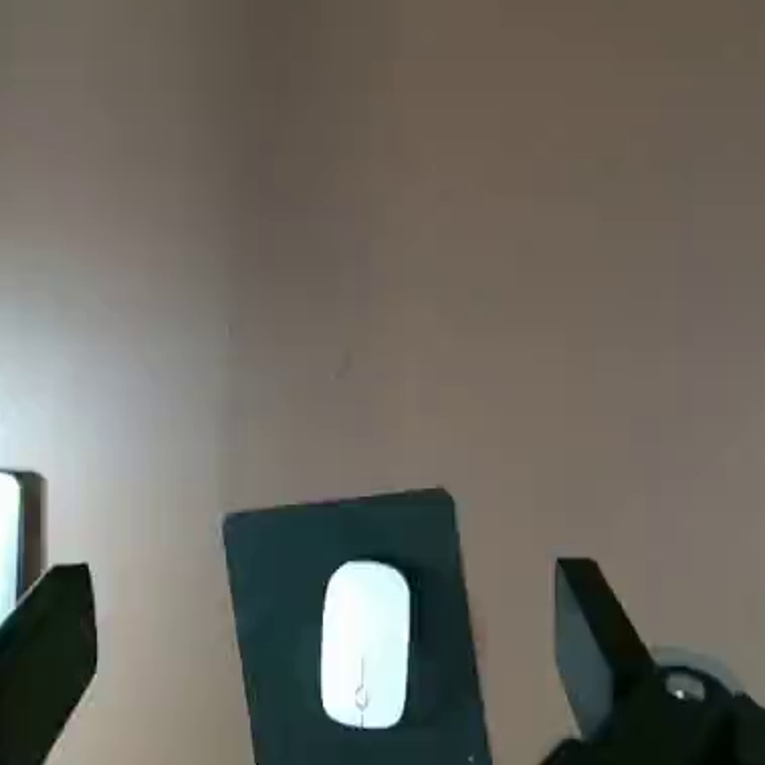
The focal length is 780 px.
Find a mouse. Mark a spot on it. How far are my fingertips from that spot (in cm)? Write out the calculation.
Where the fingertips would meet: at (331, 564), depth ~ 15.6 cm
Mouse: at (366, 640), depth ~ 51.6 cm
Ahead = object depth - fingertip depth = 51.6 - 15.6 = 36.0 cm
Right of the fingertips ~ 0.3 cm
Down from the fingertips ~ 17.8 cm
Straight-line distance = sqrt(ahead**2 + right**2 + down**2) = sqrt(36.0**2 + 0.3**2 + 17.8**2) = 40.2 cm
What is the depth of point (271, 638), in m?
0.550
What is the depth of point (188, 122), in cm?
56.1
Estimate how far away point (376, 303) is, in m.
0.544
